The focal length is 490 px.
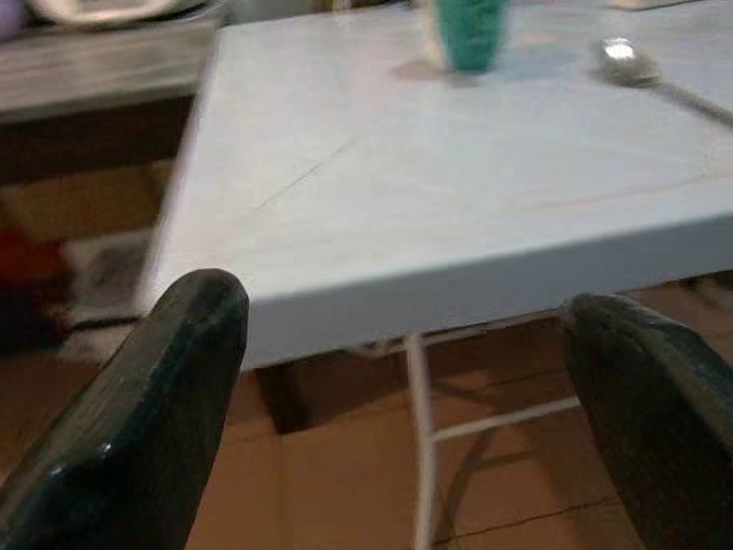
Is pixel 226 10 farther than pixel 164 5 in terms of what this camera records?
Yes

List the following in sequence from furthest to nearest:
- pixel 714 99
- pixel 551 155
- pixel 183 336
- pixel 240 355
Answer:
1. pixel 714 99
2. pixel 551 155
3. pixel 240 355
4. pixel 183 336

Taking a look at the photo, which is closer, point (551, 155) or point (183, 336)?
point (183, 336)

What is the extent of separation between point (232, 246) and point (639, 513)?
0.22 m

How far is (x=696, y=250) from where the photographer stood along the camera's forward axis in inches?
10.19

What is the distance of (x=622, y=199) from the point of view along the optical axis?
0.27 meters

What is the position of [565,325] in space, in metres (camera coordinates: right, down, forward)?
(0.042, 0.011, 0.103)

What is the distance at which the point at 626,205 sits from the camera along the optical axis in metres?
0.26

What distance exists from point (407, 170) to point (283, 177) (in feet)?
0.27

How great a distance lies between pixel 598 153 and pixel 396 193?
0.14m

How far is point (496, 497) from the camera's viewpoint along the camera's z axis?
0.87 metres

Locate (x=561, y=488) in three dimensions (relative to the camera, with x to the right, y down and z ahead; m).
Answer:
(0.346, 0.378, 0.872)

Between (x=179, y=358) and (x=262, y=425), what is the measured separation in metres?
1.02

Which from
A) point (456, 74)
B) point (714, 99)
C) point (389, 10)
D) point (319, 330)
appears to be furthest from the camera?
point (389, 10)

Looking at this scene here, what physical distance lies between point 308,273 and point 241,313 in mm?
134

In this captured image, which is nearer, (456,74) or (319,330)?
(319,330)

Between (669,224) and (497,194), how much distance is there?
0.289ft

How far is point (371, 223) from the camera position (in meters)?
0.27

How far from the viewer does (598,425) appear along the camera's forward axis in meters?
0.09

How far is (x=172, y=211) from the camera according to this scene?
11.77 inches

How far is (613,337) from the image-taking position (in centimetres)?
8.1

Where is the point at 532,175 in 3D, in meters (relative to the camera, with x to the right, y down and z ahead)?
(0.100, -0.060, 0.296)

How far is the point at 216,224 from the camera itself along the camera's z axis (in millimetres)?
280
